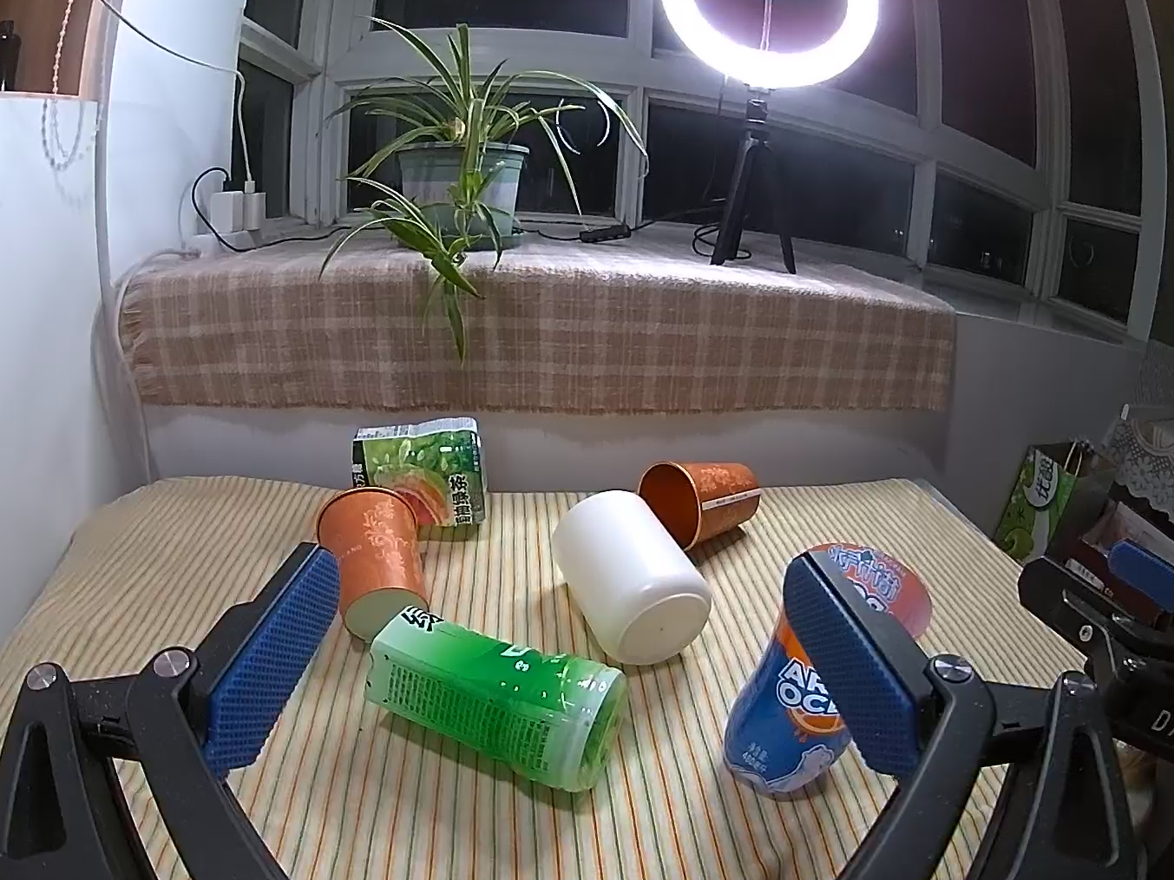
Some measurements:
### When you look at this photo, can you tell me which of the two, the green packet at column 432, row 463 or the potted plant at column 442, row 130, is positioned farther away from the camera that took it?
The potted plant

### In the real world, how wide is the white cup at column 644, row 600, in cm? No need to be exact.
Approx. 7 cm

### I want to know how far the white cup at column 644, row 600 is from the green packet at column 432, row 463. Measure in cm. No need to be exact.
Approx. 18 cm

### Of the white cup at column 644, row 600 and the green bottle at column 543, row 714, which has the smaller depth?
The green bottle

